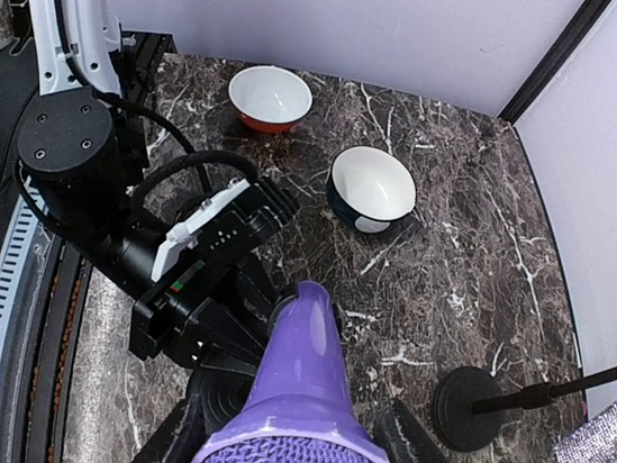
How far from the camera would you say pixel 419,286 is?
[A] 47 centimeters
[B] 100 centimeters
A

Which one's nearer, pixel 7,44 or pixel 329,412?
[A] pixel 329,412
[B] pixel 7,44
A

which of pixel 451,60 and pixel 441,308 does the camera see from farther away
[A] pixel 441,308
[B] pixel 451,60
B

Does pixel 439,67 sit beyond the 31 centimeters mark from the camera?
[A] No
[B] Yes
B

distance from camera to pixel 38,277?
[A] 21 centimeters
[B] 12 centimeters
[C] 36 centimeters
C

